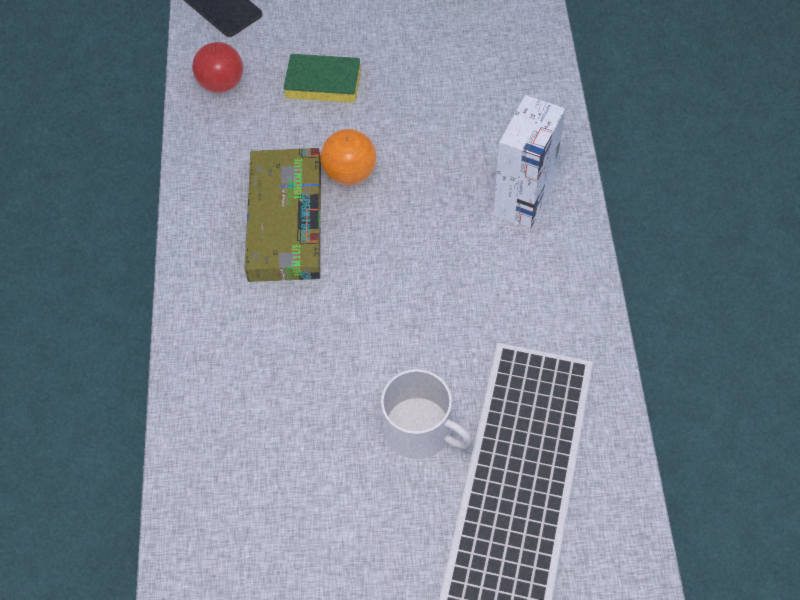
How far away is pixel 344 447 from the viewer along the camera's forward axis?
4.631 ft

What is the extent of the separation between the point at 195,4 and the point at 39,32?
4.248ft

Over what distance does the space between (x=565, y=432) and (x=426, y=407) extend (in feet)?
0.599

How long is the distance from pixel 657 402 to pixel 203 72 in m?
1.210

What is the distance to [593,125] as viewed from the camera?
8.900 feet

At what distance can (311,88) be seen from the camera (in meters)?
1.691

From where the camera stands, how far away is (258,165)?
160.6 cm

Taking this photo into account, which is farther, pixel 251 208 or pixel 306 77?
pixel 306 77

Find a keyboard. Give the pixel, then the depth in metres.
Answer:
(519, 478), 1.369 metres

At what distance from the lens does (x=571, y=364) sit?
1.448 metres

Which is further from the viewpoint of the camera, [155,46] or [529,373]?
[155,46]

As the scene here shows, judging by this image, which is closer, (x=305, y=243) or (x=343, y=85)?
(x=305, y=243)

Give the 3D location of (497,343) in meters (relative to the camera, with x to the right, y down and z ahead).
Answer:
(0.131, 0.058, 1.469)

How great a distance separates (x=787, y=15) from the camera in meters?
2.885

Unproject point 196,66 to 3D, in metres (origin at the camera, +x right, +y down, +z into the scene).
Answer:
(-0.312, -0.358, 1.677)

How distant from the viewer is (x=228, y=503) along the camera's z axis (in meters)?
1.377

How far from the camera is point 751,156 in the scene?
2.651m

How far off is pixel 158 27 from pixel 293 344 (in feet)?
5.612
